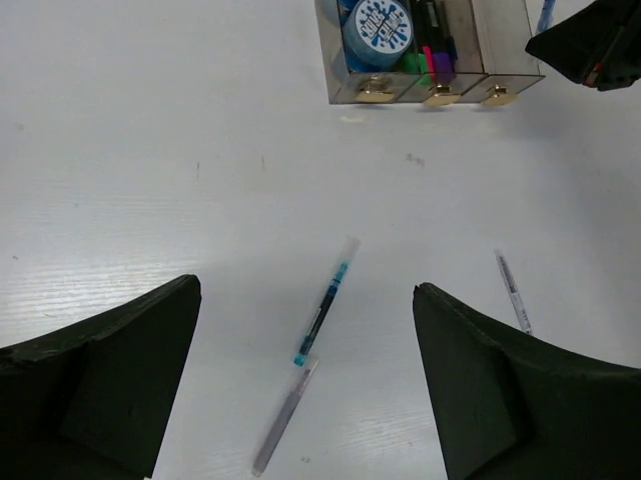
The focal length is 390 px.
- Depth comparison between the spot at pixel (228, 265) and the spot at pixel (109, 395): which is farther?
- The spot at pixel (228, 265).
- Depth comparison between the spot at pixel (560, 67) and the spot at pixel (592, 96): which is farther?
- The spot at pixel (592, 96).
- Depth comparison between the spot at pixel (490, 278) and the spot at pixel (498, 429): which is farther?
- The spot at pixel (490, 278).
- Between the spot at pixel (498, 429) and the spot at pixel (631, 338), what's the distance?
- Around 586 millimeters.
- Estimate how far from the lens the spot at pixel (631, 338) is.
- Around 517 millimeters.
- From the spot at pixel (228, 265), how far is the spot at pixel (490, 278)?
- Around 302 millimeters.
